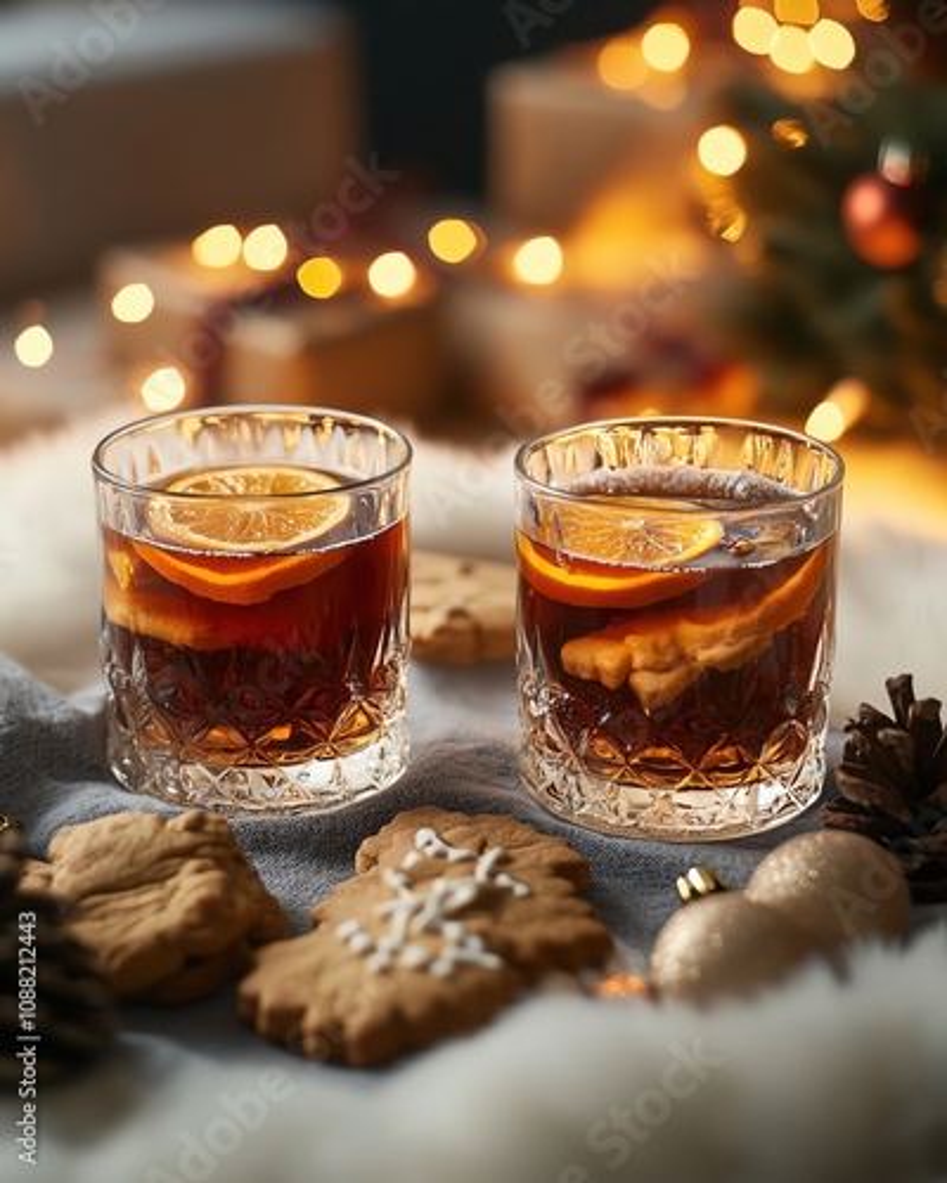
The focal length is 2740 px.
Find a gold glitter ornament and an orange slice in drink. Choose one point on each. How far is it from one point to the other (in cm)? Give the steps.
Gold glitter ornament: pixel (834, 888), depth ~ 61.0 cm
Orange slice in drink: pixel (245, 531), depth ~ 67.2 cm
Gap in the image plane ~ 15.9 cm
Depth gap = 67.2 - 61.0 = 6.2 cm
Total distance = sqrt(gap in the image plane**2 + depth gap**2) = sqrt(15.9**2 + 6.2**2) = 17.1 cm
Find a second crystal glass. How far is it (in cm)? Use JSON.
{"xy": [678, 623], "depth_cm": 65.9}
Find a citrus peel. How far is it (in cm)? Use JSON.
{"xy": [690, 640], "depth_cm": 65.9}
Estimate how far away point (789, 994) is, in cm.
57.5
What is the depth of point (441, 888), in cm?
61.1
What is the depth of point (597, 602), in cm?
66.3
